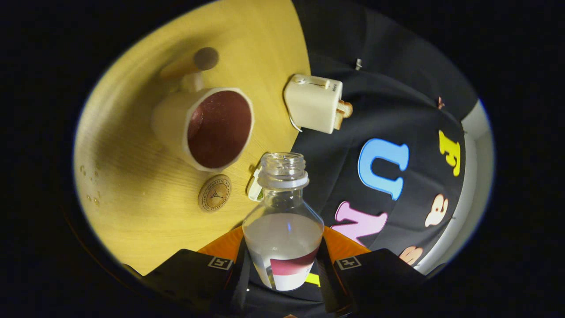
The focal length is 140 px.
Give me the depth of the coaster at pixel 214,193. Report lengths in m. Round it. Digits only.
0.26
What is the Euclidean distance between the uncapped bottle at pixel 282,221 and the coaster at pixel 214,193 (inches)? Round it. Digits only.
9
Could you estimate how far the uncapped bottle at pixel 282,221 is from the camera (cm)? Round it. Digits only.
9
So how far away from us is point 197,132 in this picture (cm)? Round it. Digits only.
15
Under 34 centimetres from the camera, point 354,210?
No.
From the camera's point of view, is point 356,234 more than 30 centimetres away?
Yes.
